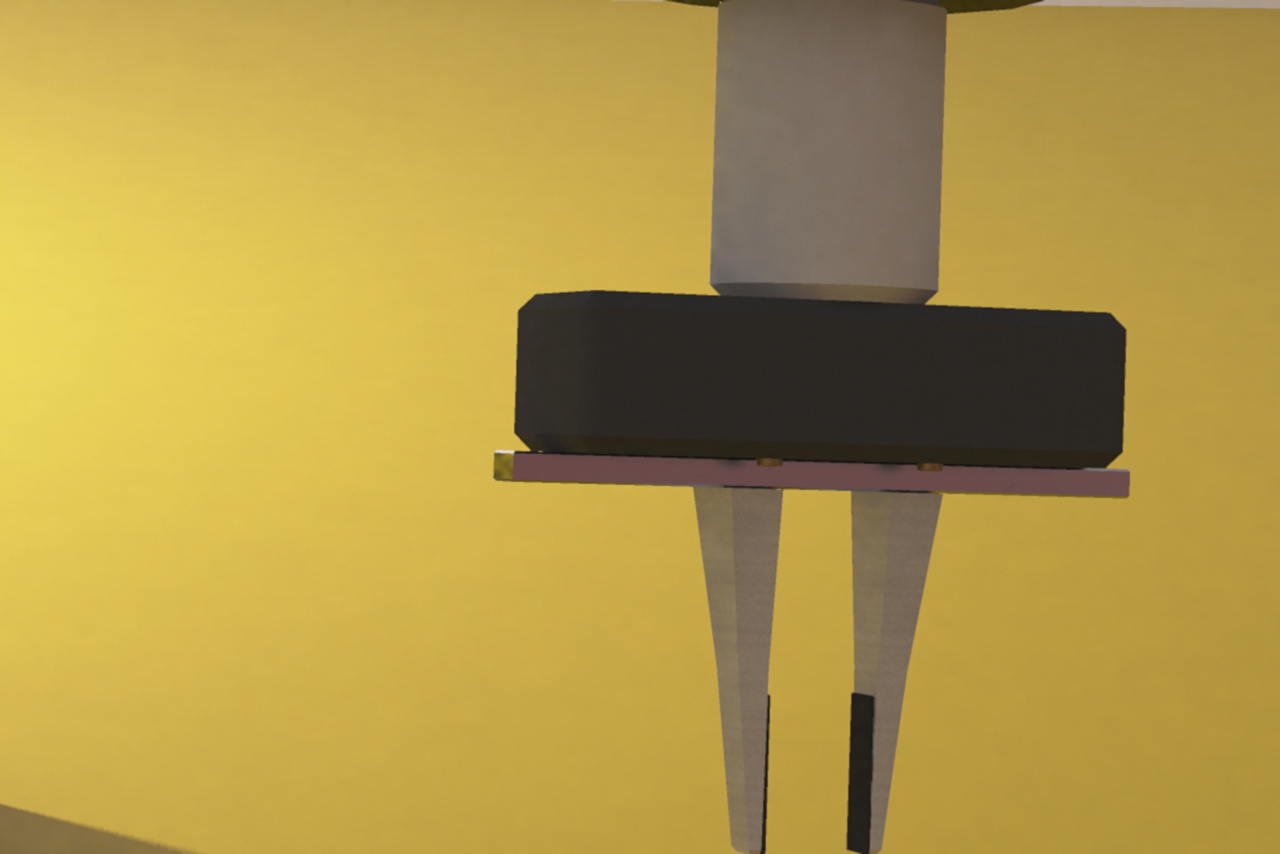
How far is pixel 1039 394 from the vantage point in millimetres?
838

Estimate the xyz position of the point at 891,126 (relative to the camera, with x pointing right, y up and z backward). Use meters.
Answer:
(0.049, 0.058, -0.826)

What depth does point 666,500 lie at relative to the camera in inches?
100.29

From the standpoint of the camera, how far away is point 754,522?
2.725 feet

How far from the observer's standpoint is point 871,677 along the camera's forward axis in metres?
0.847

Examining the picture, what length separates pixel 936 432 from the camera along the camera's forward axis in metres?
0.831

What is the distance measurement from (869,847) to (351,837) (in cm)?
109.6

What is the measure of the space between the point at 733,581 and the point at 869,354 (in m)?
0.052

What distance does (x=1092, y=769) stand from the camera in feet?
6.743

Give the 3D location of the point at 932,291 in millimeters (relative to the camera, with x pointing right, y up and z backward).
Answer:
(58, 27, -838)

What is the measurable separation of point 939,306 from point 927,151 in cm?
3.0

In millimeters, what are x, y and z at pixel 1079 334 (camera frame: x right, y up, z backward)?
(87, 18, -841)

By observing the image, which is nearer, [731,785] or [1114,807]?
[731,785]

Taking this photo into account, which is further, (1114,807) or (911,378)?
(1114,807)

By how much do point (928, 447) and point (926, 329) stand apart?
2.3 cm

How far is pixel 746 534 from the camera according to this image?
830 mm

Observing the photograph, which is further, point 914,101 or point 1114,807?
point 1114,807

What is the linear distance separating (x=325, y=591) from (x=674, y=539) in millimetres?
235

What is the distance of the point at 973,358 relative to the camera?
0.833m

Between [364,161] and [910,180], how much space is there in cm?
287.7

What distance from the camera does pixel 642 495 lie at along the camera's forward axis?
2558mm
